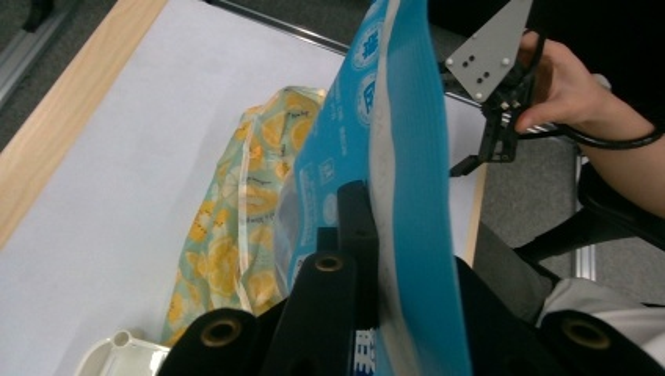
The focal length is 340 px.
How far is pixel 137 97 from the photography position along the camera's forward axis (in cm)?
42.6

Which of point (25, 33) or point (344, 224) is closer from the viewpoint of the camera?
point (344, 224)

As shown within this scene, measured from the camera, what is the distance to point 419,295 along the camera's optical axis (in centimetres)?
6.9

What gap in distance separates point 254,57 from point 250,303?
0.342m

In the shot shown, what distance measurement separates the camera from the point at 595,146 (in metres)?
0.411

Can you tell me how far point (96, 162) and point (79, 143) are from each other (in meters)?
0.031

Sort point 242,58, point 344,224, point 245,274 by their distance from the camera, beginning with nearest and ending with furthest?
1. point 344,224
2. point 245,274
3. point 242,58

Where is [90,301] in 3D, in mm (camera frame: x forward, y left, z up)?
(349, 251, -117)

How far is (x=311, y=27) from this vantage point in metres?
1.263

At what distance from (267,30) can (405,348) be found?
51.6cm

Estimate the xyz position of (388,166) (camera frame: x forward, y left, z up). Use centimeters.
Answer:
(8.2, -1.3, 0.5)

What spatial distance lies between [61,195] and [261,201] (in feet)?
0.793

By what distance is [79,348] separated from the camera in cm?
33.5

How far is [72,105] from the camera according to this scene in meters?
0.414

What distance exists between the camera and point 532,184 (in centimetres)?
139.2

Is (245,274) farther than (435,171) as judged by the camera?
Yes

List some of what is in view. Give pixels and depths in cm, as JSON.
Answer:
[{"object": "pouch", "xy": [408, 157], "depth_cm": 7.5}]

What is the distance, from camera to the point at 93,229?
37.0cm
